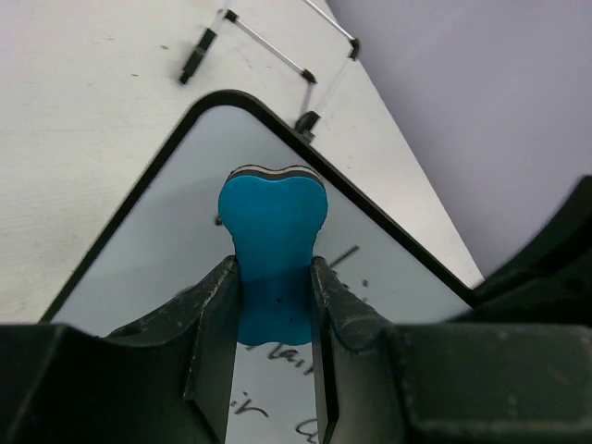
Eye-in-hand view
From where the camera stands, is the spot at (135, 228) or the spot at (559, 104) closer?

the spot at (135, 228)

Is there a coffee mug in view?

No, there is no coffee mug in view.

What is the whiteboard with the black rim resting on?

The whiteboard is on a pale, light-coloured surface.

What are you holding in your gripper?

A blue bone-shaped eraser

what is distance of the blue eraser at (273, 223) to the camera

approx. 5.1 inches

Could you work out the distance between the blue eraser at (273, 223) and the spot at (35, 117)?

approx. 10.2 inches

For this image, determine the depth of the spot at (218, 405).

approx. 4.4 inches

